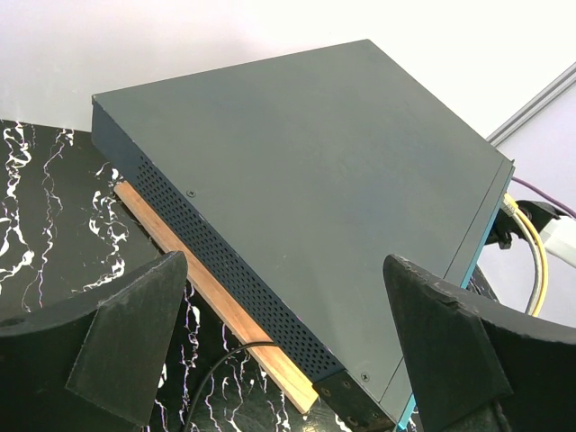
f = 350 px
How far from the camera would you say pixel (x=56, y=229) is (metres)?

~0.476 metres.

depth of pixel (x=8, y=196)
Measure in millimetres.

~472 millimetres.

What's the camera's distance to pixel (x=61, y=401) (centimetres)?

~6.9 centimetres.

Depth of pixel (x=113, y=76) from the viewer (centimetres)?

~52.3 centimetres.

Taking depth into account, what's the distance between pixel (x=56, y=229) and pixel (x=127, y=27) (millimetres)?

~293 millimetres.

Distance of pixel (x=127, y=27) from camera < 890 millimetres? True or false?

True.

